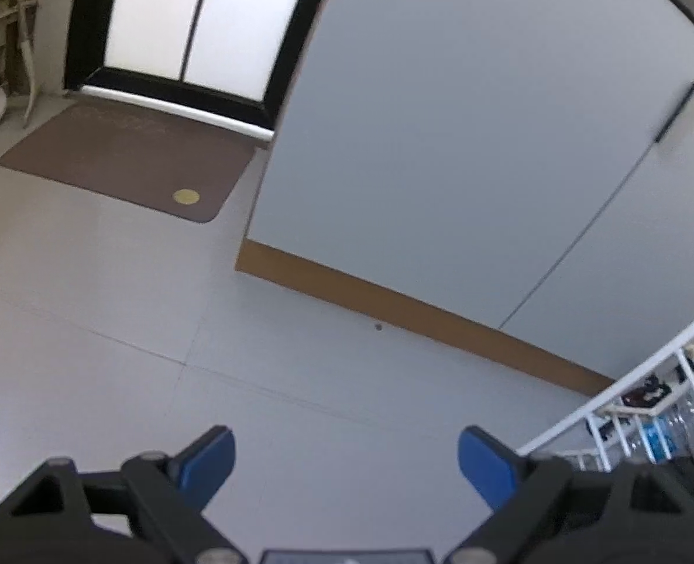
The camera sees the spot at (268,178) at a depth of 63cm.
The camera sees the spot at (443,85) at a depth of 51cm.
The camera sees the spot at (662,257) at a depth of 61cm.
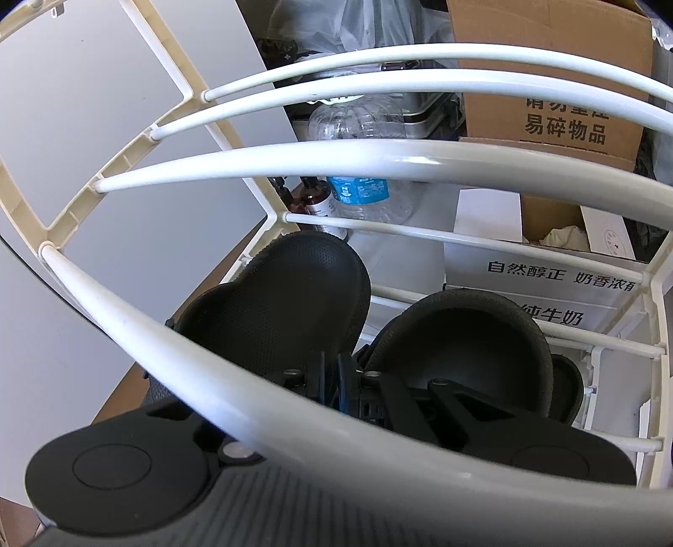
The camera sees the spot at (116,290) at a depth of 37cm.
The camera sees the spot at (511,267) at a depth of 29cm.
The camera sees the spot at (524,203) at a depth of 42cm.
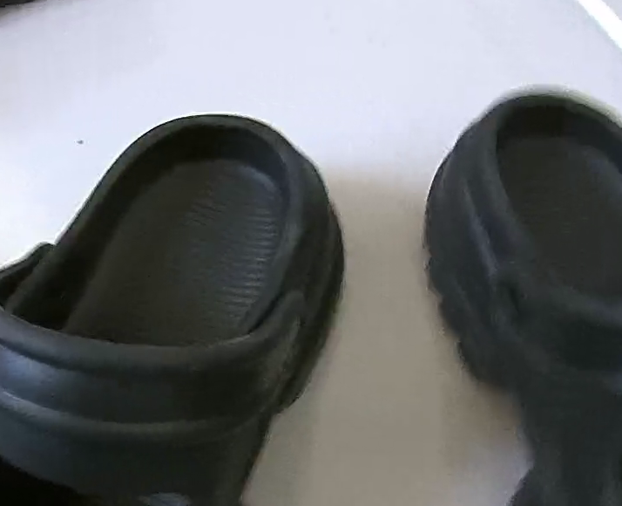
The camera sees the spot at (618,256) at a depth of 20cm.
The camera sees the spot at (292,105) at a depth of 30cm.
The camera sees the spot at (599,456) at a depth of 14cm.
